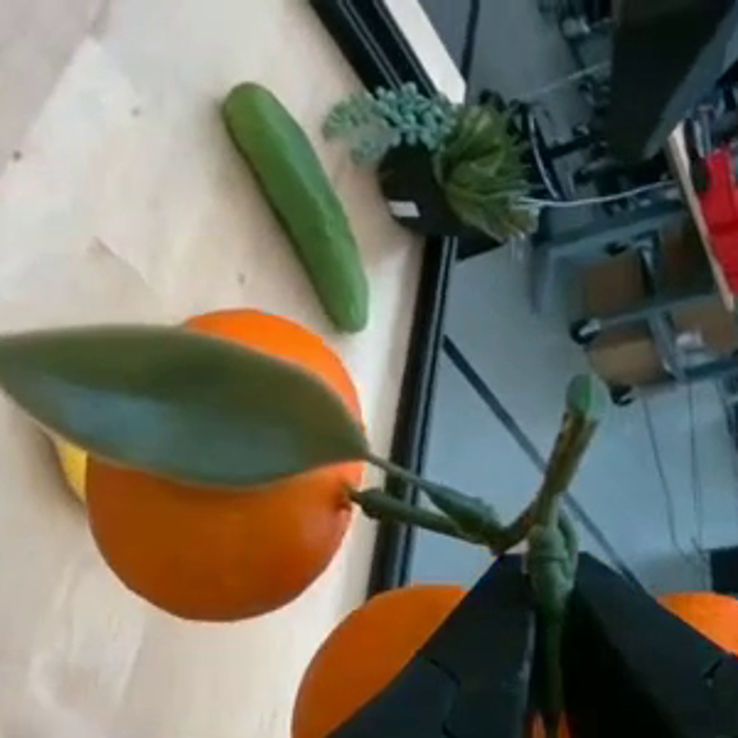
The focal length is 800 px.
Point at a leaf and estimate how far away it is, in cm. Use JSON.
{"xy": [168, 397], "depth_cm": 10.2}
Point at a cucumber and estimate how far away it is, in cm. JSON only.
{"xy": [259, 124], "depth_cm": 46.1}
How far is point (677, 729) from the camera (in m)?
0.061
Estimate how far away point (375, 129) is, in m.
0.594
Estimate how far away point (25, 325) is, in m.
0.332
